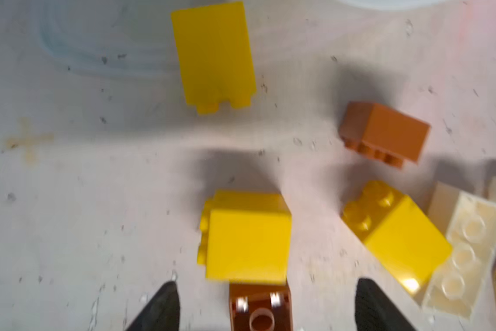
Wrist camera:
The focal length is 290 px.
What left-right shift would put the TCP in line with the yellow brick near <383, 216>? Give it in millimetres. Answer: Right 60mm.
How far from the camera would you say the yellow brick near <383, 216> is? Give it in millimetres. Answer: 148mm.
